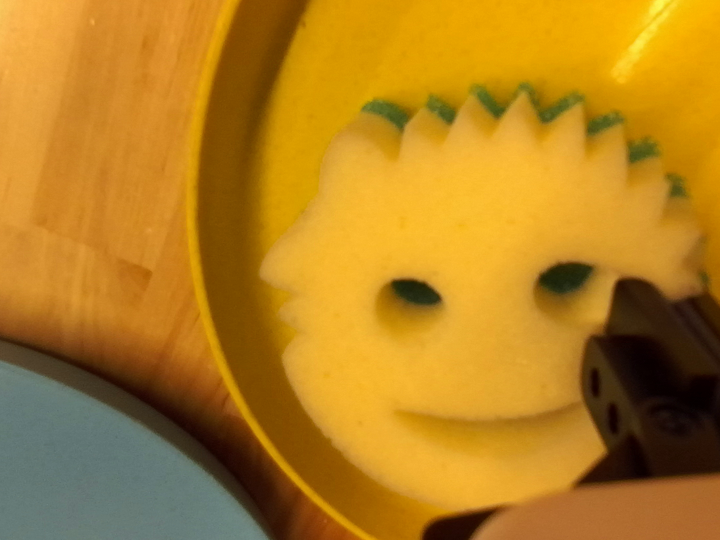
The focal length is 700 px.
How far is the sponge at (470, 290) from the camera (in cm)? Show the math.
Physical span ≈ 10.0 cm
Endpoints: (361, 470), (584, 104)
Span in the image = √((584 − 361)² + (470 − 104)²) = 429 px
Depth = focal length × physical span ÷ span in the image = 700 × 10.0 ÷ 429 = 16.3 cm
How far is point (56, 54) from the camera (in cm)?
17.2
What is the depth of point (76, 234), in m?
0.20
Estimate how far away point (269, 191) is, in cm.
18.4
